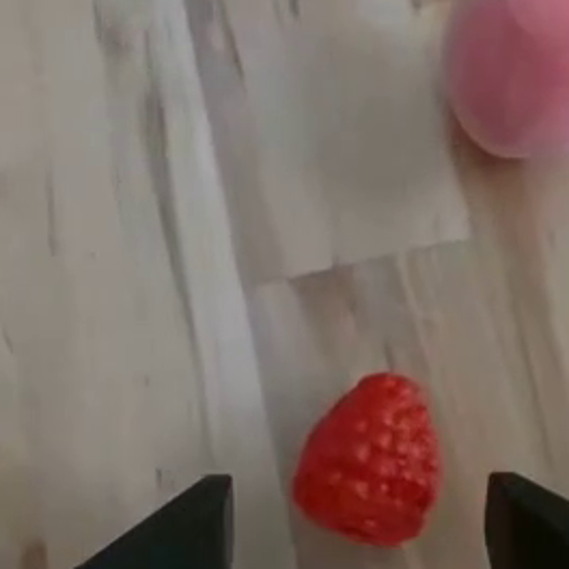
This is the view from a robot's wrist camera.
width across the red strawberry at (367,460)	2.2 centimetres
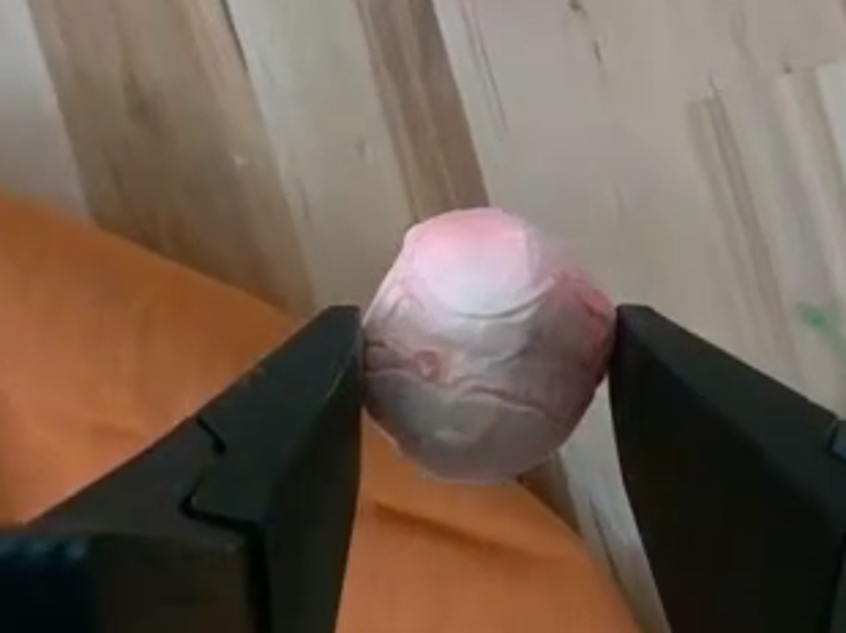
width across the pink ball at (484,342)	2.8 centimetres
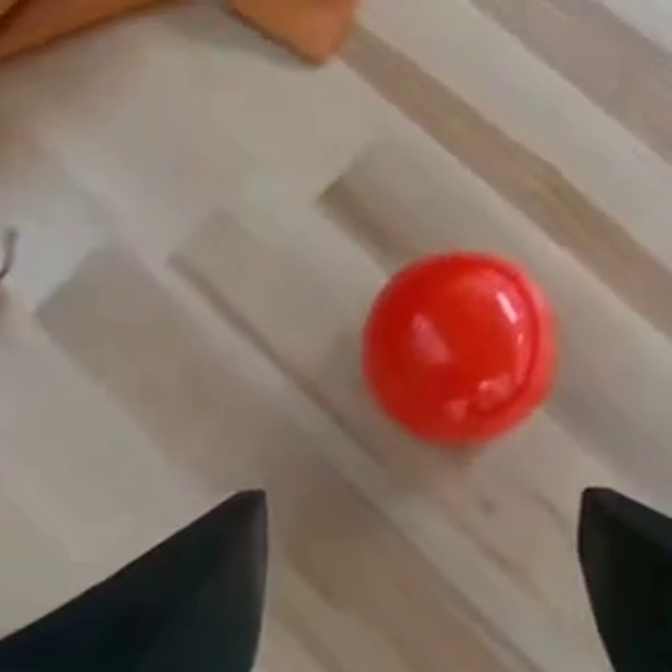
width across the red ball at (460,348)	5.2 centimetres
